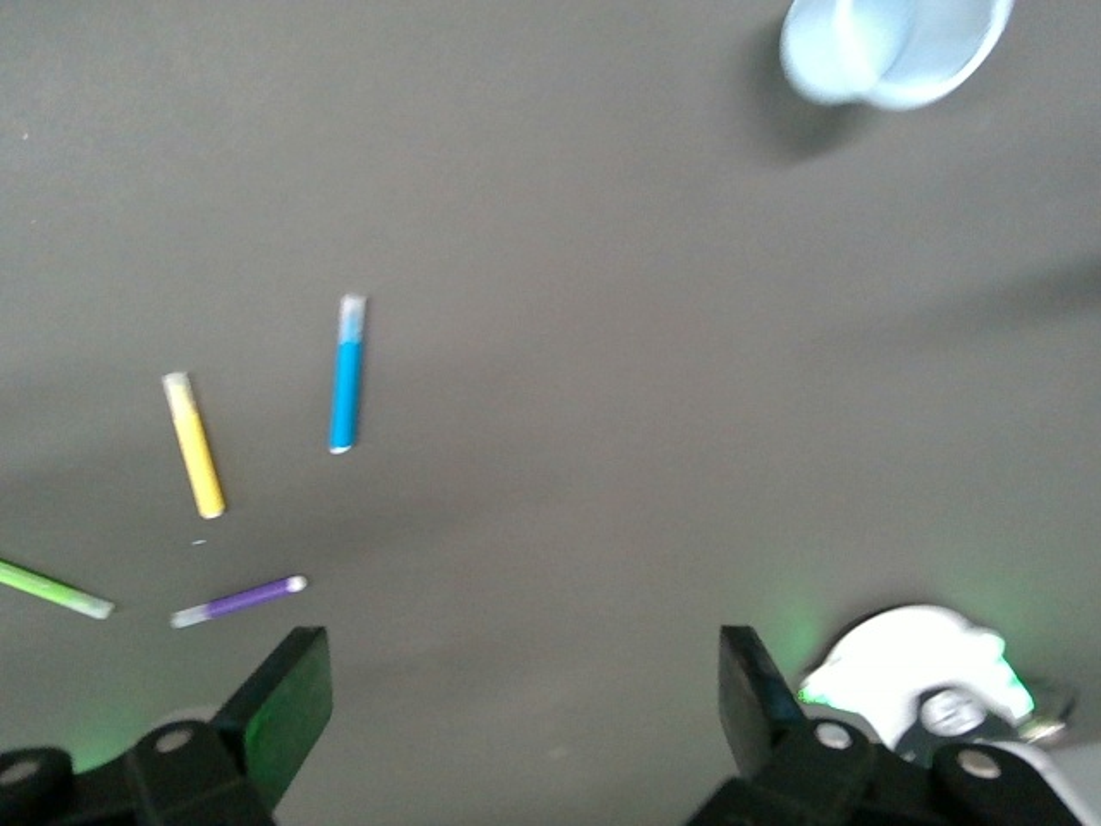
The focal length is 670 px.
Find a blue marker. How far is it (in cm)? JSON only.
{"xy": [346, 376], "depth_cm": 52.9}
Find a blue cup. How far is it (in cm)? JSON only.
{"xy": [895, 45], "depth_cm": 42.1}
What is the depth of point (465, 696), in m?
0.69
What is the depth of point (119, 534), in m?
0.60
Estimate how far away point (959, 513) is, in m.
0.60
